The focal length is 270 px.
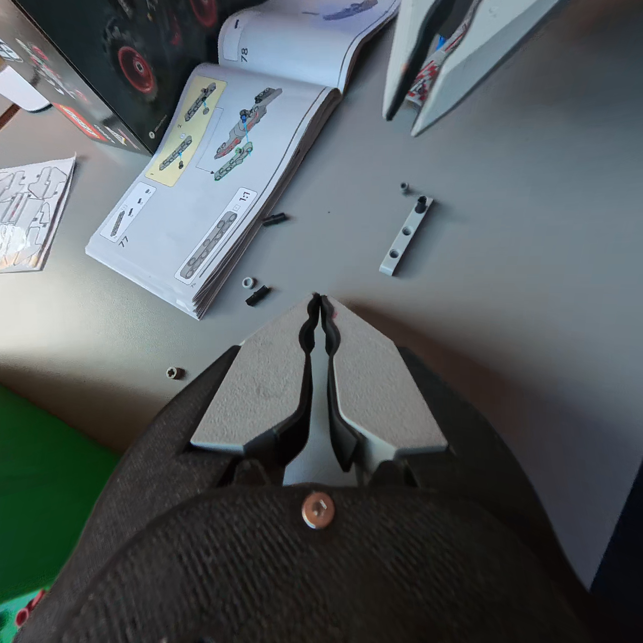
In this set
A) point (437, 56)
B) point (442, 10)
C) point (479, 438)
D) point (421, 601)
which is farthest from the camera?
point (437, 56)

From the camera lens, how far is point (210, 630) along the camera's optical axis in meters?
0.04

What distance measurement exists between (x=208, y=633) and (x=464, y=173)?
8.52 inches

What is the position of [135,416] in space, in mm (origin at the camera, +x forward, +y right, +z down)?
(166, -115, 59)

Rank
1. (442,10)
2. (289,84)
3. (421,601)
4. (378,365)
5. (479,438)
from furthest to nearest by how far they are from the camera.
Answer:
(289,84)
(442,10)
(378,365)
(479,438)
(421,601)

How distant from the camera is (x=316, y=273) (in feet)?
0.56

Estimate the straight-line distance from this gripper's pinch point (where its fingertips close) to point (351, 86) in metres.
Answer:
0.18

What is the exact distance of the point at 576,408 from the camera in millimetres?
124

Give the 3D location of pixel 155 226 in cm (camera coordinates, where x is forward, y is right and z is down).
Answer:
(20.2, -12.4, -7.1)

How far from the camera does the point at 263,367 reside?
0.09m

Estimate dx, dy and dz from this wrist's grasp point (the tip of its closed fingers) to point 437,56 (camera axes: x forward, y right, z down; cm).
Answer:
(2.9, 7.8, -16.3)

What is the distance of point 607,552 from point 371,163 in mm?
230

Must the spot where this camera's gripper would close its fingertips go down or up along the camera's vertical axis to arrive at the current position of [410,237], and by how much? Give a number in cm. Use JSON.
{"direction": "up", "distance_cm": 3.4}

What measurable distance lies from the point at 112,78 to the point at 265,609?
286mm

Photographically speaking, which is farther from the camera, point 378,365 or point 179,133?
point 179,133

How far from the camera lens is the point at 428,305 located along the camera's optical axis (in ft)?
0.49

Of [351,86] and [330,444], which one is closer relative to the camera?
[330,444]

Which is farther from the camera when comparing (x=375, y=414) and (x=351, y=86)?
(x=351, y=86)

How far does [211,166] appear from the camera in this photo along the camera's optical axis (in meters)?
0.20

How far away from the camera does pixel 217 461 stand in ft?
0.20

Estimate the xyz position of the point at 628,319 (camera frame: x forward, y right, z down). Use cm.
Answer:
(13.0, 14.7, -0.1)

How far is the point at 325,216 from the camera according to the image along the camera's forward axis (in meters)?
0.18

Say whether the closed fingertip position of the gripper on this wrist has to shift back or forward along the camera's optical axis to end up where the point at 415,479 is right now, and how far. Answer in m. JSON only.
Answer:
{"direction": "back", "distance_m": 0.094}

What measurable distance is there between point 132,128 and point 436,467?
0.940ft

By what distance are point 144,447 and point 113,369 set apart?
0.15 m

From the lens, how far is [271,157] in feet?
0.63

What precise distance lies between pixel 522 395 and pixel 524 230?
0.09 m
